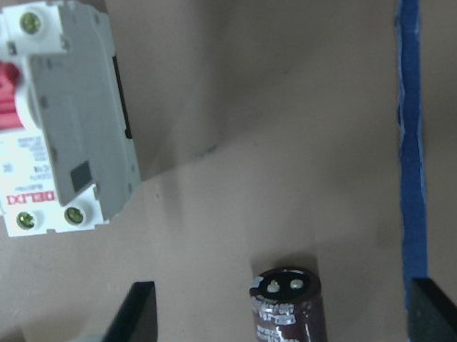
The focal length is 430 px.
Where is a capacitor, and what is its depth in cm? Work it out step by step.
Pixel: (287, 302)
Edges: (253, 317), (323, 310)
Apparent size = sqrt((323 - 253)**2 + (317 - 310)**2) = 70 px
Real size ~ 2.9 cm
Distance from the camera = focal length * real size / apparent size = 430 * 2.9 / 70 = 17.8 cm
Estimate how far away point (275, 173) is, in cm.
18.3
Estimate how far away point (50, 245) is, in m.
0.197
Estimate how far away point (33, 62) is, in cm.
11.7
